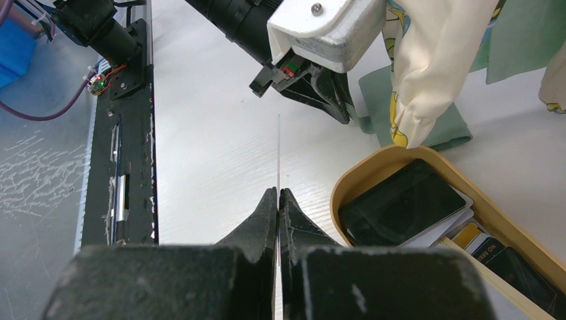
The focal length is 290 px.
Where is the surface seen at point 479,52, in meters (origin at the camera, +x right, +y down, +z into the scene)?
(0.142, -0.078, 0.205)

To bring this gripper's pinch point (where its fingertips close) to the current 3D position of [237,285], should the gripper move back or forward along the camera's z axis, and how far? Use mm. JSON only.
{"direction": "back", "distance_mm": 112}

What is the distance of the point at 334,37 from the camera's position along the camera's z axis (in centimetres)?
13.8

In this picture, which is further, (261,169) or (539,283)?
(261,169)

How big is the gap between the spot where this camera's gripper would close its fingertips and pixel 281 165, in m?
0.176

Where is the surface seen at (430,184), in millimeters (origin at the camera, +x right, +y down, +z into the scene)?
(121, 19, 234)

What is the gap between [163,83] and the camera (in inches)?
18.50

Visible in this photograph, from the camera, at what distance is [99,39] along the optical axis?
18.34 inches

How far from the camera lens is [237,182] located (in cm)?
33.6

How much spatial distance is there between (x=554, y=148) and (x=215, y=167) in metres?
0.331

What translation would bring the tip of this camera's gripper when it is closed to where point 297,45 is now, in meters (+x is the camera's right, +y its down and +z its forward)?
(0.011, -0.083, 0.015)

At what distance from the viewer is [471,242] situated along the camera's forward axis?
0.211 meters

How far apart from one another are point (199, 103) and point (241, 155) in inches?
4.93

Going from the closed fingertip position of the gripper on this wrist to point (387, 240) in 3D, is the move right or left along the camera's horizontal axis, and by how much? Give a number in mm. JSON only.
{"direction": "right", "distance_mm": 85}

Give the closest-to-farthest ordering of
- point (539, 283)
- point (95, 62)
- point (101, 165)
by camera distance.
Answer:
point (539, 283) < point (101, 165) < point (95, 62)

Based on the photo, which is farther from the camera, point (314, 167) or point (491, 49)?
point (314, 167)

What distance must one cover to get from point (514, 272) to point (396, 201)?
0.287 ft

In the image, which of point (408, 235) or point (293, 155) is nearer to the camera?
point (408, 235)

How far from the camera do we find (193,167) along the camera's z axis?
369 millimetres

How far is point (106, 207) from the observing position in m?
0.389

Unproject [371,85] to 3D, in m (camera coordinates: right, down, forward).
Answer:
(0.099, -0.083, 0.316)

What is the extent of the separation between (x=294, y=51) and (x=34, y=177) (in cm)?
52.7

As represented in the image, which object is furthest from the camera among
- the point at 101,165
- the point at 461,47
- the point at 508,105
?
the point at 101,165

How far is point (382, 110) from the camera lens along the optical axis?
29.8 cm

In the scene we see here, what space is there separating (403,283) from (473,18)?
12.8 cm

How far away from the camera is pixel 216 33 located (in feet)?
1.569

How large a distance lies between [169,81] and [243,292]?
1.581 ft
